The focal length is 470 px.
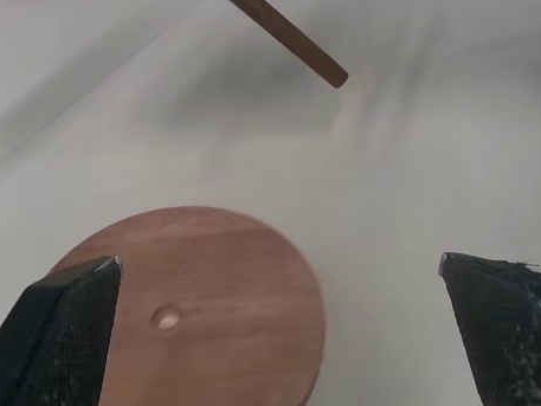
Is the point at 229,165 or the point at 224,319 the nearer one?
the point at 224,319

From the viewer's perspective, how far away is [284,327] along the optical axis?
0.607 ft

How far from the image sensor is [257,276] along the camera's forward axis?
202 mm

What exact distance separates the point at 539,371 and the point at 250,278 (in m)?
0.14

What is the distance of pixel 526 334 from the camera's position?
0.07 meters

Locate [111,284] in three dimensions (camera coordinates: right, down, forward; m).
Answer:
(-0.033, 0.017, 0.096)

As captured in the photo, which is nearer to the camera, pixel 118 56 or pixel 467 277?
pixel 467 277

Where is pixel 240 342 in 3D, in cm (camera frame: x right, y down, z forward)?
(-1.2, 5.5, 18.1)

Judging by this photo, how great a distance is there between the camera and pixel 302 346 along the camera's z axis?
7.02 inches

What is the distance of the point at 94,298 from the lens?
84mm

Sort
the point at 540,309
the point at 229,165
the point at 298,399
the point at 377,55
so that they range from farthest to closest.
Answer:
the point at 377,55
the point at 229,165
the point at 298,399
the point at 540,309

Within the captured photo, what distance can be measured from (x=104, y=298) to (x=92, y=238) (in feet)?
0.46

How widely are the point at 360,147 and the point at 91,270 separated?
0.26m

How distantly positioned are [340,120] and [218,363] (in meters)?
0.22

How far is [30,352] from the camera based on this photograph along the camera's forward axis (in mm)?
60

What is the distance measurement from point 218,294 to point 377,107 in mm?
213

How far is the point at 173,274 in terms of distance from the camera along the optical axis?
0.666 ft

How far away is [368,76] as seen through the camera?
38.0cm

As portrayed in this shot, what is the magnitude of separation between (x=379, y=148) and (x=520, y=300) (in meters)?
0.25

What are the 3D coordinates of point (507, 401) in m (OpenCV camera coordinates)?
(0.040, 0.033, 0.079)

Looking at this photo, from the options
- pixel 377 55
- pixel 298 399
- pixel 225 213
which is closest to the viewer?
pixel 298 399

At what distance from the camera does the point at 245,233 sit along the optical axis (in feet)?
0.71

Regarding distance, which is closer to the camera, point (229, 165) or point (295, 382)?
point (295, 382)
